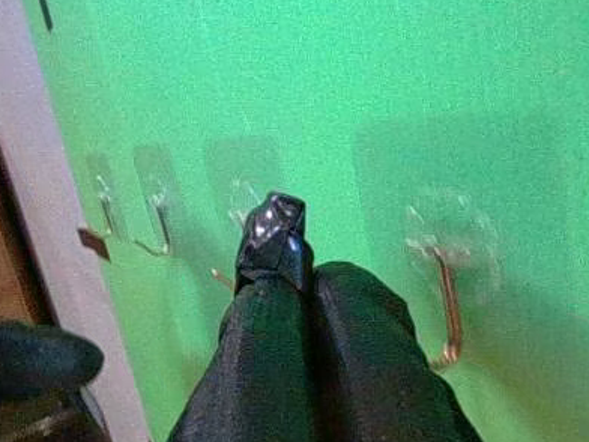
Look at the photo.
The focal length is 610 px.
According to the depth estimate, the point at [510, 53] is 105 millimetres from the camera.
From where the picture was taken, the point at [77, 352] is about 202 millimetres away.
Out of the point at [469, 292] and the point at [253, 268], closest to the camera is the point at [253, 268].
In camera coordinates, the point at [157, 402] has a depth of 458 millimetres.
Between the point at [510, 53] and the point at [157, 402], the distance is 416 millimetres.
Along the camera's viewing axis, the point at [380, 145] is 140 millimetres out.
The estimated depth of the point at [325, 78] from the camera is 150 millimetres.
